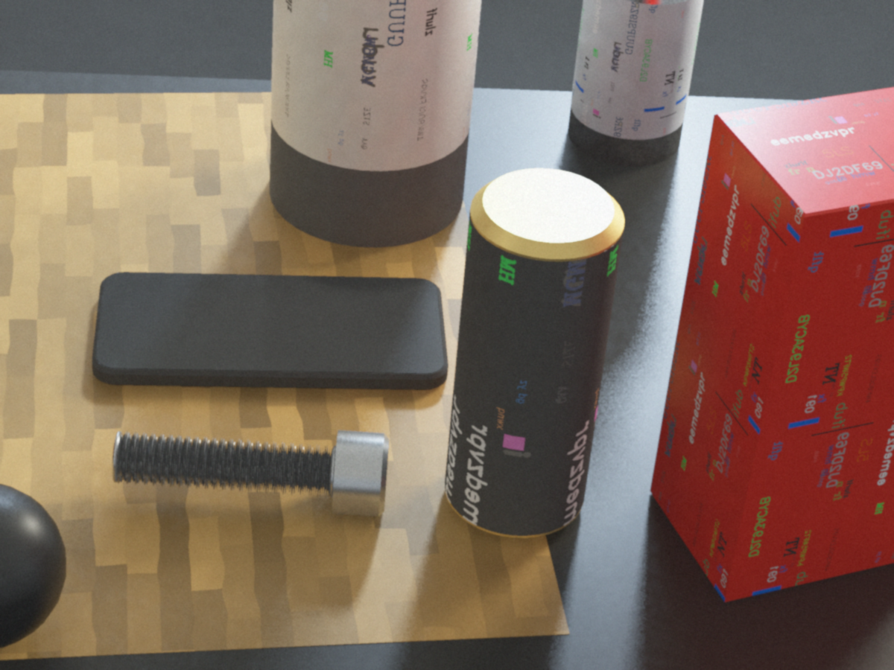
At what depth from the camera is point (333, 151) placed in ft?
2.995

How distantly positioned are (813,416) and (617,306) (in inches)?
7.70

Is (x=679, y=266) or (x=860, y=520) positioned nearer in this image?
(x=860, y=520)

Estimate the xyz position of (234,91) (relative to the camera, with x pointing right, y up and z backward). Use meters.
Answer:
(-0.102, 0.118, -1.036)

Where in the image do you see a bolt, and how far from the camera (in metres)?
(245, 466), 0.789 metres

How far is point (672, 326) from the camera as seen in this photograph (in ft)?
2.985

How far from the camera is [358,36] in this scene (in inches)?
34.52

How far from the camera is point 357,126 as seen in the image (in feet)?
2.962

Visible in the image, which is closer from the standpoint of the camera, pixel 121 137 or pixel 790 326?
pixel 790 326

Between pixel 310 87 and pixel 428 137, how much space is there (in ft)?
0.179

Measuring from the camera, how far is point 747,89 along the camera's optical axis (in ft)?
9.011

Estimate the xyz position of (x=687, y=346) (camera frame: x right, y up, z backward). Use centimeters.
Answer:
(8.6, -0.4, -77.1)

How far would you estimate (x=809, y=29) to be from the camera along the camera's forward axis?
113.60 inches

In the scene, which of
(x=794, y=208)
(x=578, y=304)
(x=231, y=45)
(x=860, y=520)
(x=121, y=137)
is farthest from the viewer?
(x=231, y=45)

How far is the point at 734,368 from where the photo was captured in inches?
29.08

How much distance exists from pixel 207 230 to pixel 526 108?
0.613 ft

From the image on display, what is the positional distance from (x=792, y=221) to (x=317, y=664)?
222 millimetres

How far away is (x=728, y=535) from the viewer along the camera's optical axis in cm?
76.5
